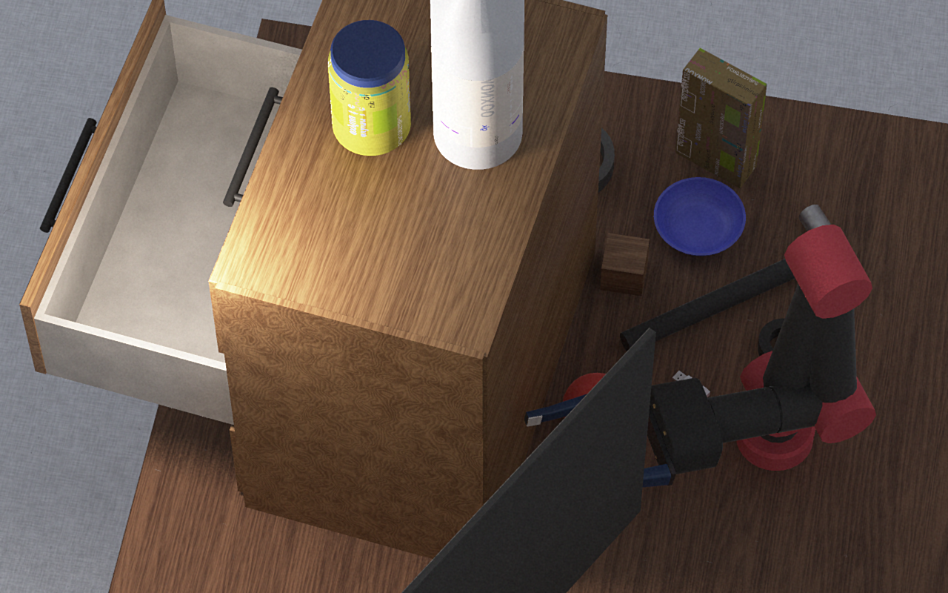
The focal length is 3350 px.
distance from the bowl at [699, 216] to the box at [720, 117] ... 0.13 meters
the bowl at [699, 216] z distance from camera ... 3.81 meters
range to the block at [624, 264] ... 3.73 meters
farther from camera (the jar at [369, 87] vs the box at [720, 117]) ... the box
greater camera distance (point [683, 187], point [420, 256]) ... point [683, 187]
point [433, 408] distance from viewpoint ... 3.30 meters
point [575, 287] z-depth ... 3.70 meters
